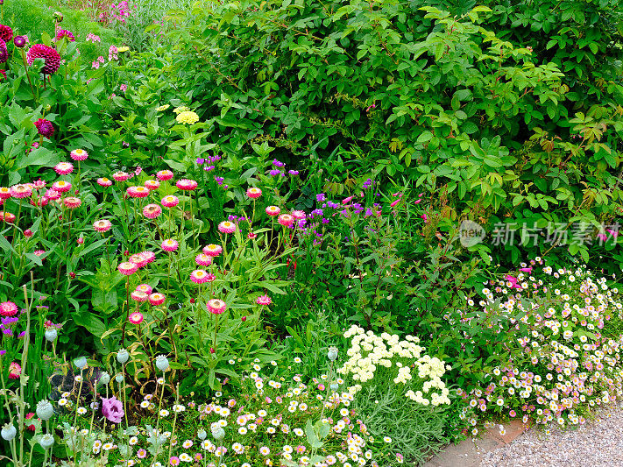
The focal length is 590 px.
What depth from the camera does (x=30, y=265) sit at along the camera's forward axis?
238 centimetres

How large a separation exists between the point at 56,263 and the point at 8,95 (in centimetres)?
115

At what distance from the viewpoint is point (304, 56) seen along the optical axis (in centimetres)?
360

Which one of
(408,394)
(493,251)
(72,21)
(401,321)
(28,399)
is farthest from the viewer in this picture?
(72,21)

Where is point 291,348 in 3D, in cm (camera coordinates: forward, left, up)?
(290, 10, -56)

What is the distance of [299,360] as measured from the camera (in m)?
2.66

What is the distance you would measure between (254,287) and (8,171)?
127 cm

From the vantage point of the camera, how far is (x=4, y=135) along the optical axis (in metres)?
3.06

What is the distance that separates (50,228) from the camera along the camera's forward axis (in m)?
2.50

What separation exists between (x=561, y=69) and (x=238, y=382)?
271 centimetres

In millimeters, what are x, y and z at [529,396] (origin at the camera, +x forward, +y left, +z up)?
(2920, -1066, -797)

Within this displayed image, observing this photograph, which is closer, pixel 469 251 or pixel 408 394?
pixel 408 394

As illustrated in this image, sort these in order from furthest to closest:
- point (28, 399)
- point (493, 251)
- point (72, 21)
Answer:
point (72, 21) → point (493, 251) → point (28, 399)

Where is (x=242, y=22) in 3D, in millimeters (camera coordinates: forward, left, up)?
(3867, 452, 1377)

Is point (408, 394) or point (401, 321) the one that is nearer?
point (408, 394)

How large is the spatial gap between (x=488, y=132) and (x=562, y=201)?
0.63m

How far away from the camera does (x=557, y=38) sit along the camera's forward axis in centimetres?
349

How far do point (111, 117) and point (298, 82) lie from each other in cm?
132

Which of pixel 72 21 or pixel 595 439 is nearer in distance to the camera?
pixel 595 439

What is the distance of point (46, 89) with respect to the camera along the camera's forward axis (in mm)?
3080

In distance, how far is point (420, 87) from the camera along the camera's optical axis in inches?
136

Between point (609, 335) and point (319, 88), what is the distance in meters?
2.22

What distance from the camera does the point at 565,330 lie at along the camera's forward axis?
3125mm
